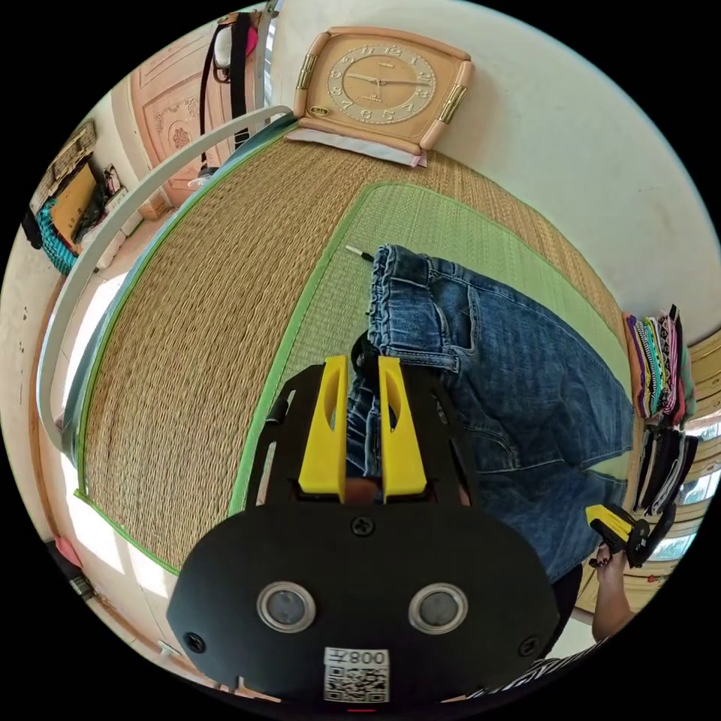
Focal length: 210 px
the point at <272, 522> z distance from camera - 1.8 inches.
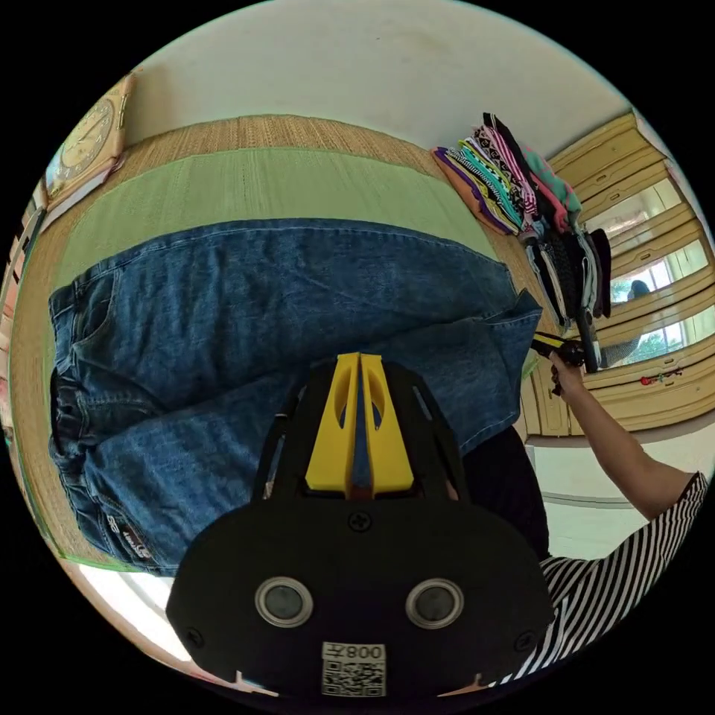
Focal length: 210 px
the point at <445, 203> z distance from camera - 20.8 inches.
